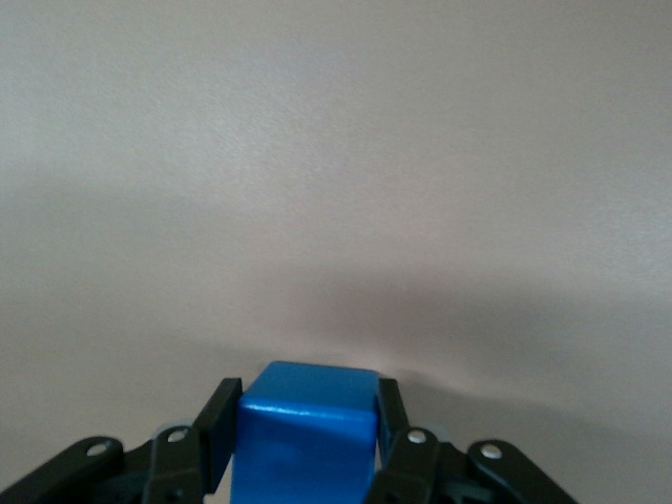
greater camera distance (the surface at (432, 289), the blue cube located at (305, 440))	the surface at (432, 289)
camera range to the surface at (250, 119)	7 inches
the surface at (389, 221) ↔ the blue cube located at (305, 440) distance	4 inches
